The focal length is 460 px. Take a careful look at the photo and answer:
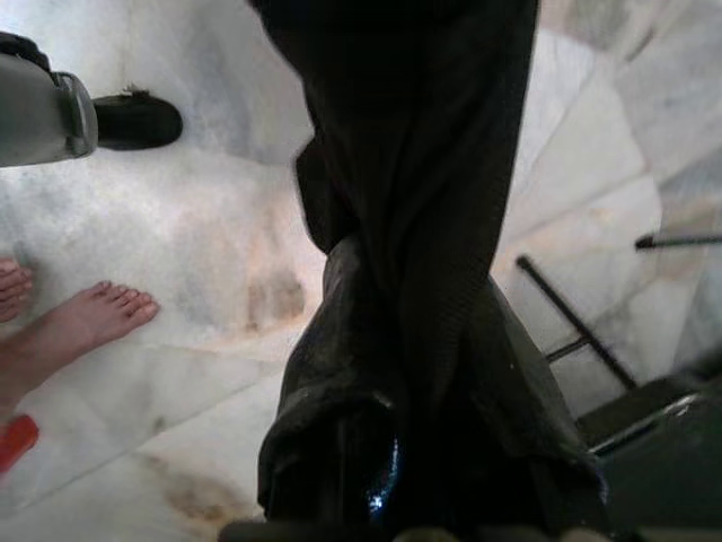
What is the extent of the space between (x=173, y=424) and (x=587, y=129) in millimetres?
856

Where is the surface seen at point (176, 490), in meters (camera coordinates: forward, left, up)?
(0.795, 0.327, -0.393)

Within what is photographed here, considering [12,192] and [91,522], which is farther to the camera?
[91,522]

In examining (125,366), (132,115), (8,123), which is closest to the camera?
(8,123)

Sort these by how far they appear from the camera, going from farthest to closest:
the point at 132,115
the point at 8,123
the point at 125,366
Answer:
the point at 125,366 → the point at 132,115 → the point at 8,123

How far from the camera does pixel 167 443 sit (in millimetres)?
763

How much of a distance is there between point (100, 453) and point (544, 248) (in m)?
0.837

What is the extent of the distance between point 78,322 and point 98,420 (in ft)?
0.632

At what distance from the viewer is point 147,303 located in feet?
2.228

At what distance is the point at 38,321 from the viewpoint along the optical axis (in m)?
0.634

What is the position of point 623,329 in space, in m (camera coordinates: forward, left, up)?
(0.905, -0.525, -0.124)

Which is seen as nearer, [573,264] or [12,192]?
[12,192]

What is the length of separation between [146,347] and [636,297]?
903 mm

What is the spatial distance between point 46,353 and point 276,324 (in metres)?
0.321

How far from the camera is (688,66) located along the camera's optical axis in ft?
2.552

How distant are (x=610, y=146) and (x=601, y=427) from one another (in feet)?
1.722

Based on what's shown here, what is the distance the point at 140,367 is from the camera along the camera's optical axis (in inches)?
28.12

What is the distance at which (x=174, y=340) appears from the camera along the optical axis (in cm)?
71.3

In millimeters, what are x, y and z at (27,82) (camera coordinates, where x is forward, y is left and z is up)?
(272, 202, 111)

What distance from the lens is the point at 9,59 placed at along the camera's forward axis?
0.875 ft

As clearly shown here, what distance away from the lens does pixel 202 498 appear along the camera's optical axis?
811 mm

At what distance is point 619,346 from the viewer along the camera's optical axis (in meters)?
0.915
